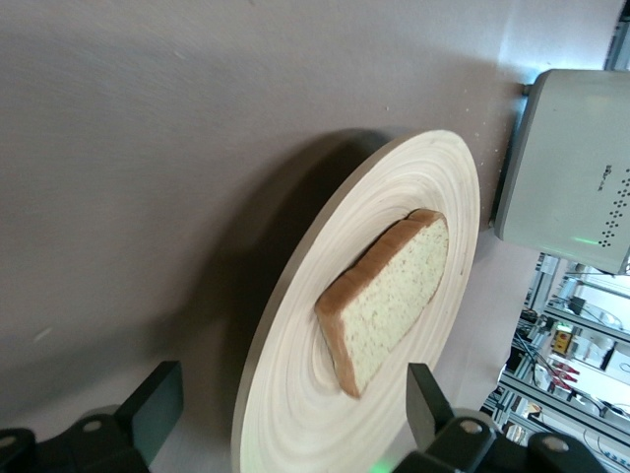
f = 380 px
Q: Find the toast and give the pixel.
A: (x=390, y=296)
